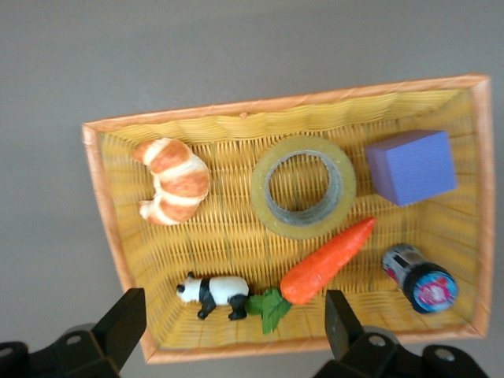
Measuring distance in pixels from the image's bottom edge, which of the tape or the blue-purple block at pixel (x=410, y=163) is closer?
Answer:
the tape
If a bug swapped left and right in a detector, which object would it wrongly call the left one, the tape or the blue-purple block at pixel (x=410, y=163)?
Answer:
the blue-purple block
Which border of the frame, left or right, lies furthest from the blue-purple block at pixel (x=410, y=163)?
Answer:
left
